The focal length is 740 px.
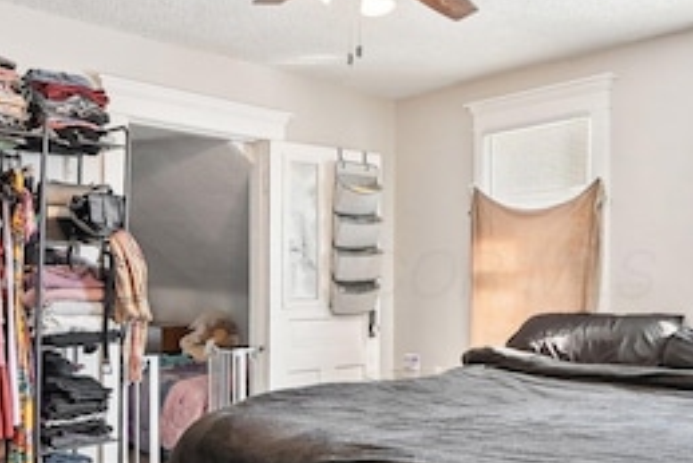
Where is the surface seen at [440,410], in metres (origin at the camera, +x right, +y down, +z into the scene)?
(0.34, 0.62, 2.52)

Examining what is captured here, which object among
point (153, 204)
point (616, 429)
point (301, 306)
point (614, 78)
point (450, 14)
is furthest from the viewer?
point (153, 204)

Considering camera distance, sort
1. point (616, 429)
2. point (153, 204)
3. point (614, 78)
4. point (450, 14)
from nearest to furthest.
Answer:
point (616, 429) < point (450, 14) < point (614, 78) < point (153, 204)

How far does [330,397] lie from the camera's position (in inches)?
108

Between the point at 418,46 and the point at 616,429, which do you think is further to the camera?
the point at 418,46

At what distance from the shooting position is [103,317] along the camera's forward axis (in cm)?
351

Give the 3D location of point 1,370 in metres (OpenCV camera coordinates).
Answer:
(-1.24, 0.53, 3.04)

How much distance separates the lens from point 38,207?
10.7 ft

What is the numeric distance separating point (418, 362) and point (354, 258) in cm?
83

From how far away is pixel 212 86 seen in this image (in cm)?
439

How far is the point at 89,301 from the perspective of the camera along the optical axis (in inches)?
138

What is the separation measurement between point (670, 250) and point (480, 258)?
4.02 feet

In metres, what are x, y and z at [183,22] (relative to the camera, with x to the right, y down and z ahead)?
(-0.75, -1.01, 3.92)

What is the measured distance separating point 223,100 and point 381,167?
1211mm

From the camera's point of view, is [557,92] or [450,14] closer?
[450,14]

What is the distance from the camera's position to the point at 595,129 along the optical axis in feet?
12.9

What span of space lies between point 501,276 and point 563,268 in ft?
1.45

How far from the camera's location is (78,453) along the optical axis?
3558mm

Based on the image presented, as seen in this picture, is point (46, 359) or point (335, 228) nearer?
point (46, 359)

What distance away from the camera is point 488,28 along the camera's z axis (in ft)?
12.2

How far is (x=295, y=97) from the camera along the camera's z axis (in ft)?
15.5

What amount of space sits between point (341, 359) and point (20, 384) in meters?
2.07

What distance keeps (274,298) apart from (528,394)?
79.6 inches
